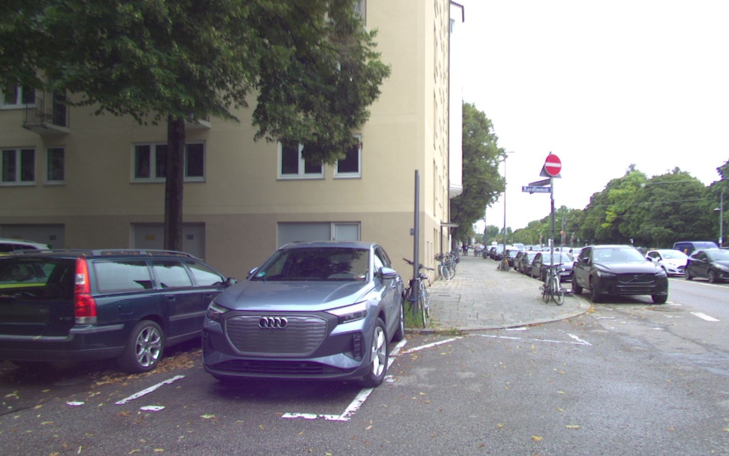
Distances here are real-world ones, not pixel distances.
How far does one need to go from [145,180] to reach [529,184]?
1302cm

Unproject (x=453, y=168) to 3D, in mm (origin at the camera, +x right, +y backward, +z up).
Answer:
(7808, -41429, 5005)

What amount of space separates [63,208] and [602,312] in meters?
18.0

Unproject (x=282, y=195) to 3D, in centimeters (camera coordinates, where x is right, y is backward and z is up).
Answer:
(-272, -1604, 103)

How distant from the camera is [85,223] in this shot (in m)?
17.5

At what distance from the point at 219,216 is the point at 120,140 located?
467cm

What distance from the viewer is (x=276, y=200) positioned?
16.1m

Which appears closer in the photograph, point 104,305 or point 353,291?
point 353,291

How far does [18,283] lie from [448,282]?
1506 centimetres

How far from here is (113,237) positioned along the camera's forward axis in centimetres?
1730

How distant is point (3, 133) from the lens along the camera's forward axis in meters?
18.4

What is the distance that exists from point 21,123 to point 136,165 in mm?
4824

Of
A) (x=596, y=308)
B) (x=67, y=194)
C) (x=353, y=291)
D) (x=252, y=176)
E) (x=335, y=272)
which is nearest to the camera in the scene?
(x=353, y=291)

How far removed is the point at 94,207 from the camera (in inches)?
687

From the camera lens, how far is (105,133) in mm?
17519

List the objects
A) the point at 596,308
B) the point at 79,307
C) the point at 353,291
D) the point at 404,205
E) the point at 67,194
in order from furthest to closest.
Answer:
the point at 67,194 → the point at 404,205 → the point at 596,308 → the point at 79,307 → the point at 353,291

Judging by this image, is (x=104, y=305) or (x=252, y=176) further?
(x=252, y=176)

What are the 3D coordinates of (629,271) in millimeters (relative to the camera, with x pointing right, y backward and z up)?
(7099, -12499, -1135)

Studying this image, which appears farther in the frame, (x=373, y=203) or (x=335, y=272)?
(x=373, y=203)

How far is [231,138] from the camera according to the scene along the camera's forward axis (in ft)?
54.1

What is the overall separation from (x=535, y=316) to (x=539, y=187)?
4.17m

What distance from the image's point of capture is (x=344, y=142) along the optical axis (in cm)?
1049

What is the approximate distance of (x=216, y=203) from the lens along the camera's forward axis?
54.1ft
